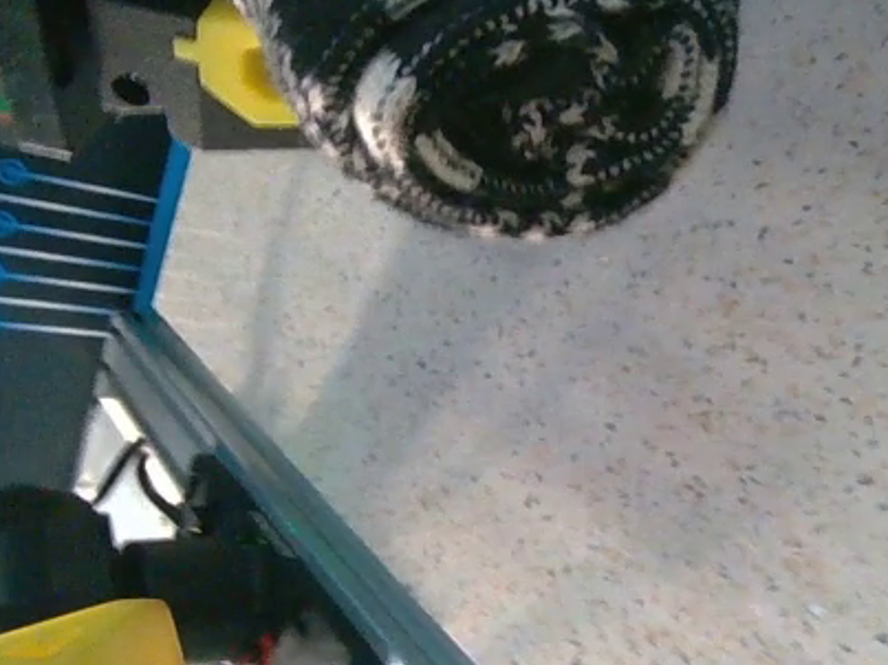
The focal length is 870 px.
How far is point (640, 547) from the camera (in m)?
0.28
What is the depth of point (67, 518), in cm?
36.2
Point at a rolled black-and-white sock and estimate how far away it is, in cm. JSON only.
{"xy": [521, 53], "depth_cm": 9.0}
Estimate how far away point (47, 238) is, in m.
0.61
